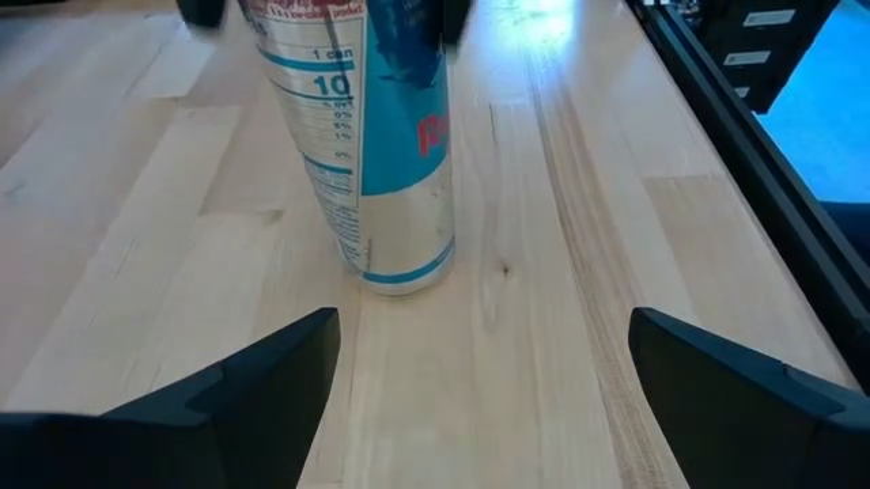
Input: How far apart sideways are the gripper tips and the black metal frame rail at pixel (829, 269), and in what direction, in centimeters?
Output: 15.4 centimeters right
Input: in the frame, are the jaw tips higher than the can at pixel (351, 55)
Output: no
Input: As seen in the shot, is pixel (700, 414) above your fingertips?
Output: no
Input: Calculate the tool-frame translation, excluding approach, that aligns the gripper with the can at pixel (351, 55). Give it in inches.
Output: 1.3 inches left, then 2.5 inches up
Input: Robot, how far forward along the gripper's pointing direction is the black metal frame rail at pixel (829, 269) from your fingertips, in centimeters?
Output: ~7.3 centimeters
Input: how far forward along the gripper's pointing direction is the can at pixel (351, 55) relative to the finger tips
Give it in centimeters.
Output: ~2.3 centimeters
